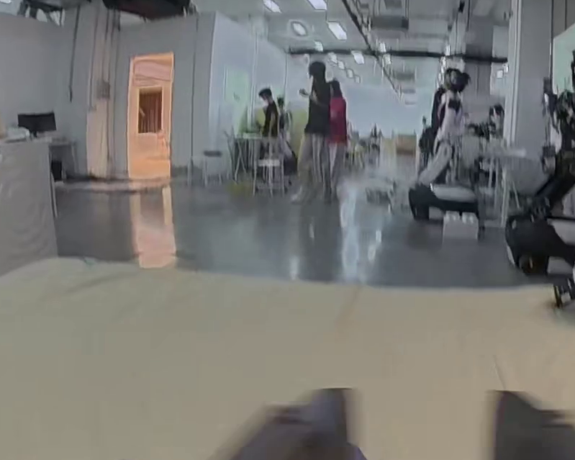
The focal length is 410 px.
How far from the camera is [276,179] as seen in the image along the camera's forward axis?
638.3 cm

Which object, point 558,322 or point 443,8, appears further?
point 443,8

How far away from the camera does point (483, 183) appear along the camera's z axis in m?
3.987

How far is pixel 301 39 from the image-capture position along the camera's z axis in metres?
7.367

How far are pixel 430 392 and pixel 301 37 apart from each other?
25.713ft

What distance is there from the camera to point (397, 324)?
81.2 cm

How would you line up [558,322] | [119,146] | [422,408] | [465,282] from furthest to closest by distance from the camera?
1. [119,146]
2. [465,282]
3. [558,322]
4. [422,408]

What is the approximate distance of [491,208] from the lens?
3.901 meters

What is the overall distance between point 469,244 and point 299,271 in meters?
1.471

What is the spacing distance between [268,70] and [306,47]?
0.852m

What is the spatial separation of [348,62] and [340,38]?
0.561 metres

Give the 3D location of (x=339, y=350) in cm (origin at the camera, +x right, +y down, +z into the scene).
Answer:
(8.6, 21.8, 72.2)

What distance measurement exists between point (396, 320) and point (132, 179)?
7169 mm

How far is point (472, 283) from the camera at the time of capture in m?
2.291

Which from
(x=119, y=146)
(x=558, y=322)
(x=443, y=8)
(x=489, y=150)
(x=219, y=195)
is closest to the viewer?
(x=558, y=322)

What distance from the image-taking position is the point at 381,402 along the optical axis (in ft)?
1.845

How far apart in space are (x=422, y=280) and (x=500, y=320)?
5.627 ft

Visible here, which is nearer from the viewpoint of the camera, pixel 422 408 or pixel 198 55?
pixel 422 408

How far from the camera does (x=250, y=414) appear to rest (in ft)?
1.828

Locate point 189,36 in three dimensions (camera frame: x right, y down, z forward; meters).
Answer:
(-1.939, -3.335, 6.817)

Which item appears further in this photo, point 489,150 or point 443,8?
point 443,8

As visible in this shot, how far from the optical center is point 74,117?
269.28 inches

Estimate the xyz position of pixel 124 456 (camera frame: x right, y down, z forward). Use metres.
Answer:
(-0.233, 0.282, 0.469)
